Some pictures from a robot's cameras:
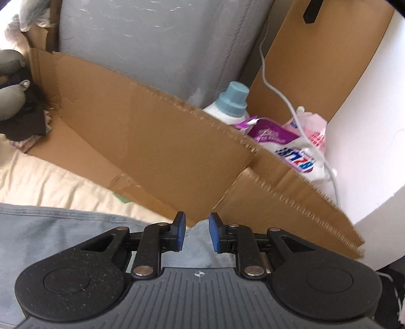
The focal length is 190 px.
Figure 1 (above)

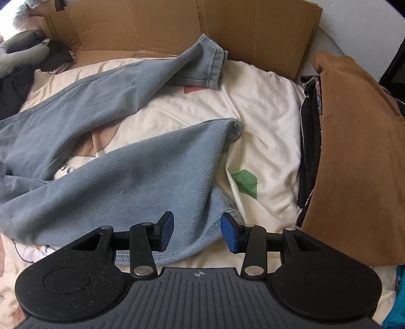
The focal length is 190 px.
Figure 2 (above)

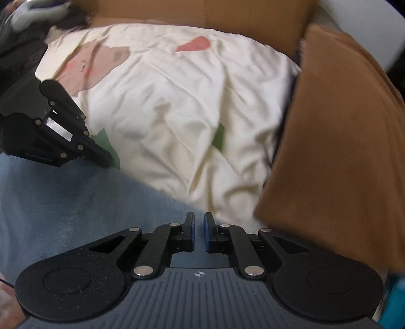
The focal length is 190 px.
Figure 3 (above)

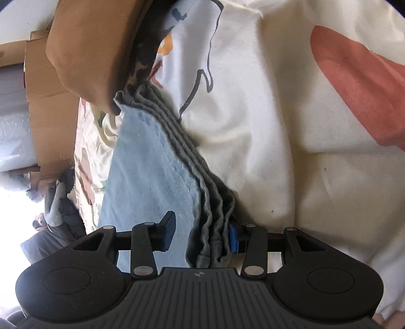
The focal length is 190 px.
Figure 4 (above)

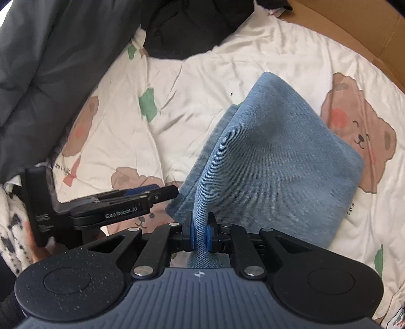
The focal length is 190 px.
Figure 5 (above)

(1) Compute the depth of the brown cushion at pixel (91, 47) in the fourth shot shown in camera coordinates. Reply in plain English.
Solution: Maybe 14.9 cm.
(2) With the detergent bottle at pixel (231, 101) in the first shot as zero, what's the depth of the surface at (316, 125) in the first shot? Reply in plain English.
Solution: 5.4 cm behind.
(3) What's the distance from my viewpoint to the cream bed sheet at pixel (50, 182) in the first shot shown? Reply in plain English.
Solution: Around 29.3 cm.
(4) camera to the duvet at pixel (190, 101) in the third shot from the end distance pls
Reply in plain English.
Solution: Roughly 23.7 cm from the viewpoint.
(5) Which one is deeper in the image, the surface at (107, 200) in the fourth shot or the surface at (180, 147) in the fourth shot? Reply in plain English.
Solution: It's the surface at (107, 200) in the fourth shot.
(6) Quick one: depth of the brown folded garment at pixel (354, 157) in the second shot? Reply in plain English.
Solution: Approximately 16.3 cm.
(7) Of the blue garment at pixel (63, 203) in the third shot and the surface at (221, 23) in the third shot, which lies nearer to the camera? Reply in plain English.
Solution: The nearer one is the blue garment at pixel (63, 203) in the third shot.
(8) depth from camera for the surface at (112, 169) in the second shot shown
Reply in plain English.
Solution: Maybe 23.8 cm.
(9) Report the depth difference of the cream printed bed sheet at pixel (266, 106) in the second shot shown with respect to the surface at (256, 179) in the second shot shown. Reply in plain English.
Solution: It's 5.2 cm farther away.
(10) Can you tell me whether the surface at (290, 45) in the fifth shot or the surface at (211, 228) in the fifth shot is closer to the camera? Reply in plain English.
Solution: The nearer one is the surface at (211, 228) in the fifth shot.
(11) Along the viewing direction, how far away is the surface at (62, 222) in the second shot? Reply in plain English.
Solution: Somewhere near 22.9 cm.
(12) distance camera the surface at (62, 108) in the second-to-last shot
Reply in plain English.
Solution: It's roughly 50.9 cm from the lens.
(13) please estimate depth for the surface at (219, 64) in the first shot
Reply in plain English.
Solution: Around 25.5 cm.
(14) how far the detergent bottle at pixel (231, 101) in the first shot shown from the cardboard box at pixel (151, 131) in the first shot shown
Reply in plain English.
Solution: Roughly 13.8 cm.
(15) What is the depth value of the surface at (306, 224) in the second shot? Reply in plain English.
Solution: The surface at (306, 224) in the second shot sits about 18.9 cm away.
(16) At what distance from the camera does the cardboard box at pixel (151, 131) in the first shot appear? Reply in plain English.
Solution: The camera is 27.5 cm from the cardboard box at pixel (151, 131) in the first shot.
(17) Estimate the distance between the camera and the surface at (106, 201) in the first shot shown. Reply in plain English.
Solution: Estimated at 32.2 cm.
